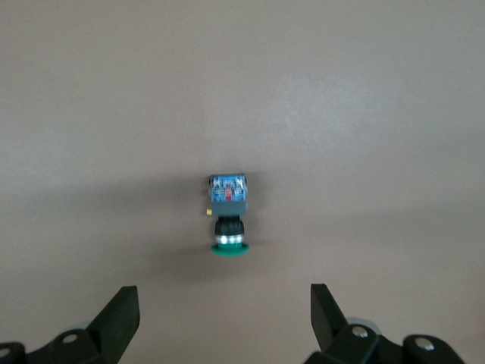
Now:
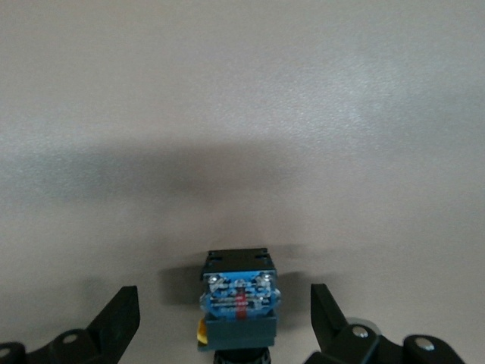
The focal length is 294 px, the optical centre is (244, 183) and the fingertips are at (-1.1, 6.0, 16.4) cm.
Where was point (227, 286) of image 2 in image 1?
[221, 183]
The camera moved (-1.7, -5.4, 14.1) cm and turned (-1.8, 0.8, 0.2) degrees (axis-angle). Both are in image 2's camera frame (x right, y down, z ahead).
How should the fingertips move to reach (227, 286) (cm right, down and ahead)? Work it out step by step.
Same point in image 1: (221, 183)
Lens distortion: small
Corrected for the turn = (221, 183) rotated by (1.8, -0.8, -0.2) degrees = (217, 174)
Shift in y = 174 − 286 = -112 px
Pixels from centre = 174 − 183 = -9 px
Depth = (focal length × move down − pixels from centre × move ahead) / shift = (294 × (-5.4) − (-9) × 14.1) / (-112) = (-1587.6 − (-126.9)) / (-112) = -1460.7 / (-112) = 13.0 cm
Right of the camera = (x − centre x) × depth / focal length = (227 − 244) × 13.0 / 294 = -0.8 cm
Down from the camera = (y − centre y) × depth / focal length = (286 − 183) × 13.0 / 294 = 4.6 cm
From the fingertips = (right, down, depth) − fingertips = (-0.8, 4.6, 13.0) − (-1.1, 6.0, 16.4) = (0.3, -1.4, -3.4) cm
Is that point where the fingertips would close? maybe
